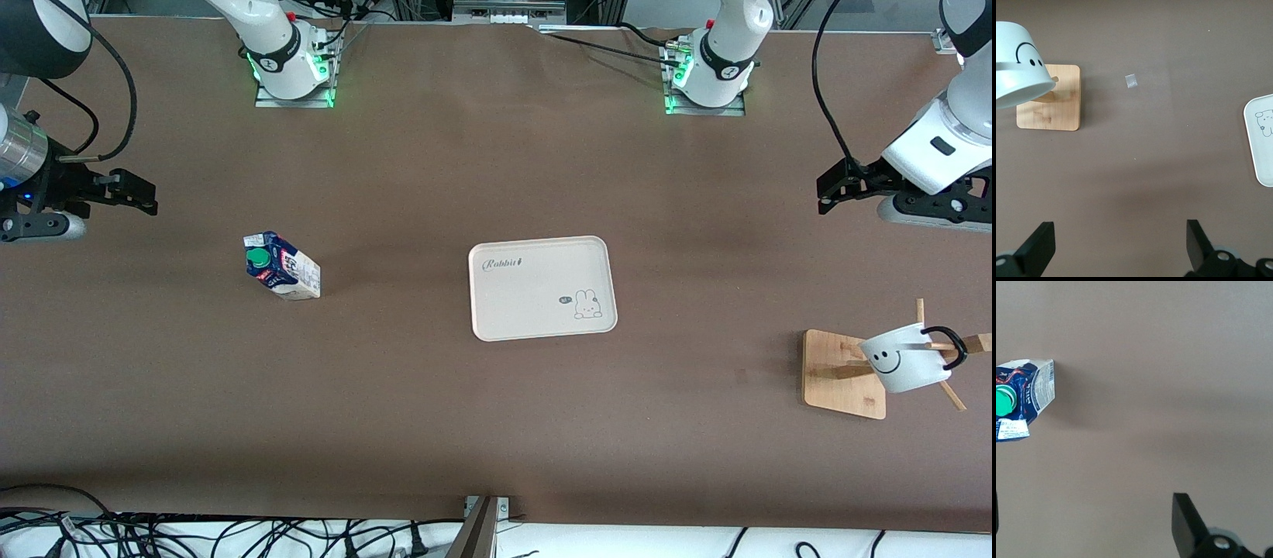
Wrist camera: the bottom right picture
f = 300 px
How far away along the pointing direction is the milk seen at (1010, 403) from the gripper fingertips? 16.9 cm
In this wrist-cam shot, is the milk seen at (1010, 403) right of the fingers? no
